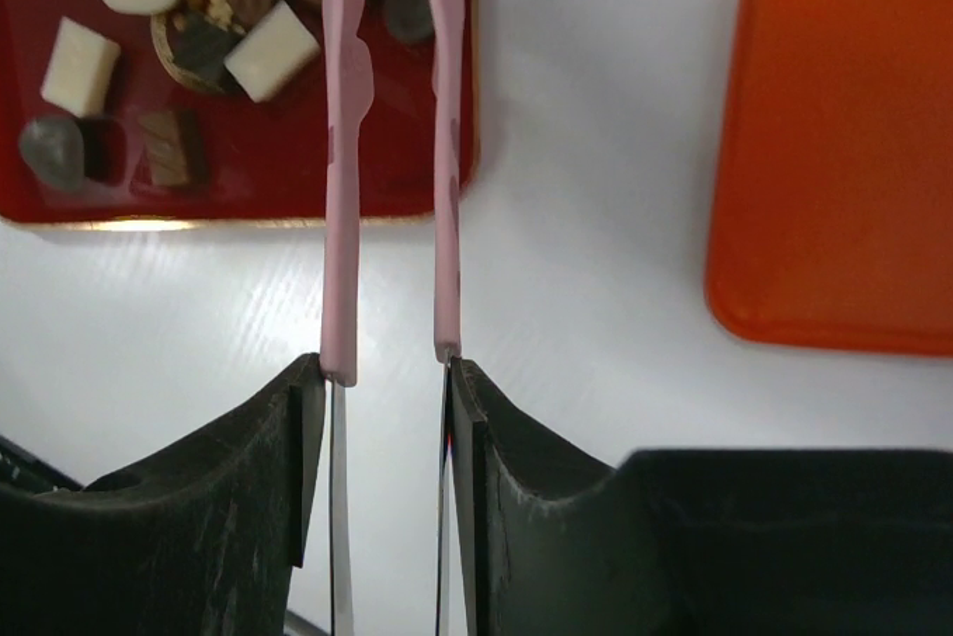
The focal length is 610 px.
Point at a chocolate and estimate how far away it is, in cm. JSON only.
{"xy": [174, 150], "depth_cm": 26.9}
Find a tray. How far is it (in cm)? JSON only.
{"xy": [4, 0], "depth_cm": 27.6}
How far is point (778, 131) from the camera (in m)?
0.243
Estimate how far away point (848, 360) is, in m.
0.260
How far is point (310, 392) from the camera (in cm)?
13.2
